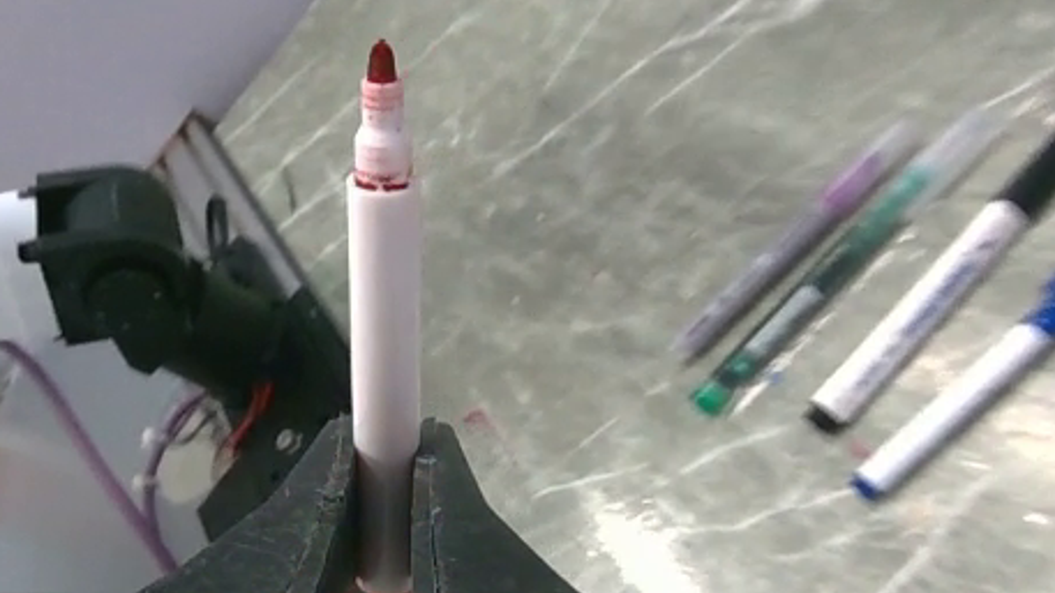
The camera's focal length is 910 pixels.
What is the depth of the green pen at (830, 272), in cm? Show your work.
Real span ≈ 14.3 cm
Edge pixels: (696, 404), (991, 115)
Span in the image = √((991 − 696)² + (404 − 115)²) = 413 px
Depth = focal length × real span ÷ span in the image = 910 × 14.3 ÷ 413 = 31.5 cm
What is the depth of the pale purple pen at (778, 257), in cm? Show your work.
Real span ≈ 11.9 cm
Edge pixels: (678, 354), (914, 127)
Span in the image = √((914 − 678)² + (354 − 127)²) = 327 px
Depth = focal length × real span ÷ span in the image = 910 × 11.9 ÷ 327 = 33.1 cm
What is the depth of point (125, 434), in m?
0.610
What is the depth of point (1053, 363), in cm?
27.1
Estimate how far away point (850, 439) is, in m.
0.301
